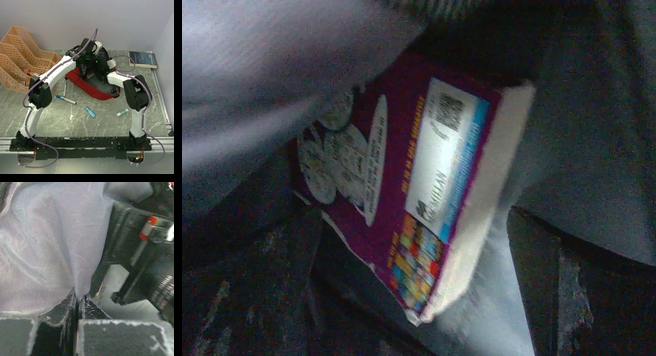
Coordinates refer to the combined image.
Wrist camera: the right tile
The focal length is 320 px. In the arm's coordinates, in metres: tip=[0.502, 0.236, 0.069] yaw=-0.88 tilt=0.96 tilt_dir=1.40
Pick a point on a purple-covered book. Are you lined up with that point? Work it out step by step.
Purple-covered book: at (417, 193)
Going straight down, the gripper lands at: (415, 216)
Gap right in the image ≈ 0.003 m
Gap up in the image ≈ 0.012 m
Image right, in the arm's axes = (cos(yaw), sin(yaw)) = (cos(-0.88), sin(-0.88)) = (0.637, -0.771)
Image up, in the arm's axes = (-sin(yaw), cos(yaw)) = (0.771, 0.637)
Move = gap right * image right + gap up * image up = 0.003 * (0.637, -0.771) + 0.012 * (0.771, 0.637) = (0.011, 0.005) m
New position = tip + move = (0.502, 0.236) + (0.011, 0.005) = (0.513, 0.241) m
Distance to move = sqrt(0.011^2 + 0.005^2) = 0.012 m
Lined up (within 0.02 m)? 0.012 < 0.02, so yes
